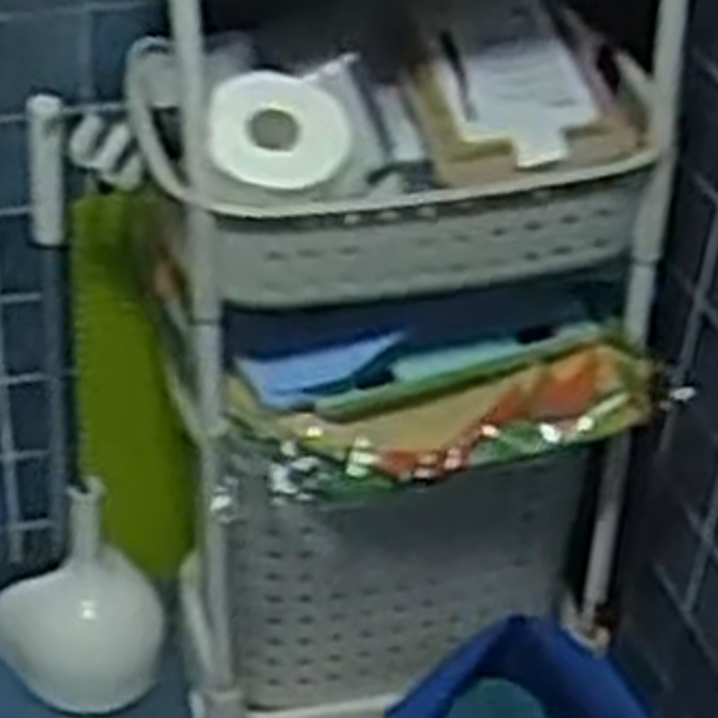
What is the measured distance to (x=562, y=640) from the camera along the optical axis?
1667 millimetres

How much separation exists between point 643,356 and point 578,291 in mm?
116

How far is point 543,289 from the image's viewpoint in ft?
4.678

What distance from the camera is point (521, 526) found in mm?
1622

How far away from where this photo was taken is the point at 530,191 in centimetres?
132.3

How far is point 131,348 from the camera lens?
1647 millimetres

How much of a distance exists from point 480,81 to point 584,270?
0.591ft

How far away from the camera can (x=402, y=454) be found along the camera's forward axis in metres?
1.430

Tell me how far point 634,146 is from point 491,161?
0.374 feet

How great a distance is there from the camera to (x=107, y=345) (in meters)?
1.640

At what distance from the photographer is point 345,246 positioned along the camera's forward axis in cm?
131.3

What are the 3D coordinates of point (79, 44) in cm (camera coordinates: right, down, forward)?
(-24.4, -27.4, 149.4)

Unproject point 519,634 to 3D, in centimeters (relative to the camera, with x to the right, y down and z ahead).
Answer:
(15.4, 26.5, 165.5)

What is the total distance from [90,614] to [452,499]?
432 mm

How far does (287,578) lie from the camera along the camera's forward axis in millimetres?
1576

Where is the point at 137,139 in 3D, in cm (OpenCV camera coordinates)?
(-18.0, -17.8, 139.1)
